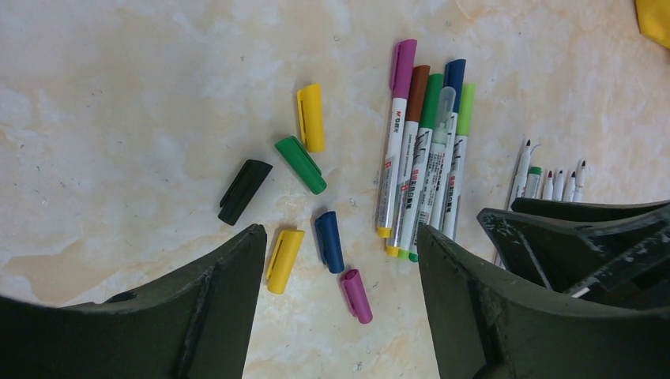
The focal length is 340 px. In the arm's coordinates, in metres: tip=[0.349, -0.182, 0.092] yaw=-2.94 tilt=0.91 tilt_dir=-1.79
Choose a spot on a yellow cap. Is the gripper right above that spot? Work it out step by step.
Yellow cap: pixel (289, 240)
Going straight down, the gripper lands at: (283, 212)
Offset right in the image: about 0.001 m
Offset up in the image: about -0.016 m
Image right, in the arm's axes = (cos(yaw), sin(yaw)) = (cos(-2.94), sin(-2.94)) = (-0.980, -0.200)
Image up, in the arm's axes = (-sin(yaw), cos(yaw)) = (0.200, -0.980)
Move = offset right * image right + offset up * image up = 0.001 * (-0.980, -0.200) + (-0.016) * (0.200, -0.980) = (-0.004, 0.015) m
Target = tip + move = (0.349, -0.182) + (-0.004, 0.015) = (0.345, -0.167) m
Length of the move = sqrt((-0.004)^2 + 0.015^2) = 0.016 m
Lined up (within 0.02 m)? 0.016 < 0.02, so yes
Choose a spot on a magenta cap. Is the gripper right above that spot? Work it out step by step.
Magenta cap: pixel (350, 280)
Going straight down, the gripper lands at: (283, 212)
Offset right in the image: about 0.046 m
Offset up in the image: about -0.049 m
Image right, in the arm's axes = (cos(yaw), sin(yaw)) = (cos(-2.94), sin(-2.94)) = (-0.980, -0.200)
Image up, in the arm's axes = (-sin(yaw), cos(yaw)) = (0.200, -0.980)
Move = offset right * image right + offset up * image up = 0.046 * (-0.980, -0.200) + (-0.049) * (0.200, -0.980) = (-0.055, 0.039) m
Target = tip + move = (0.349, -0.182) + (-0.055, 0.039) = (0.294, -0.143) m
Length of the move = sqrt((-0.055)^2 + 0.039^2) = 0.067 m
Lined up (within 0.02 m)? 0.067 >= 0.02, so no
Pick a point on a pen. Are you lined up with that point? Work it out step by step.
Pen: pixel (405, 47)
Going straight down, the gripper lands at: (283, 212)
Offset right in the image: about 0.084 m
Offset up in the image: about 0.112 m
Image right, in the arm's axes = (cos(yaw), sin(yaw)) = (cos(-2.94), sin(-2.94)) = (-0.980, -0.200)
Image up, in the arm's axes = (-sin(yaw), cos(yaw)) = (0.200, -0.980)
Move = offset right * image right + offset up * image up = 0.084 * (-0.980, -0.200) + 0.112 * (0.200, -0.980) = (-0.060, -0.127) m
Target = tip + move = (0.349, -0.182) + (-0.060, -0.127) = (0.289, -0.309) m
Length of the move = sqrt((-0.060)^2 + (-0.127)^2) = 0.140 m
Lined up (within 0.02 m)? 0.140 >= 0.02, so no
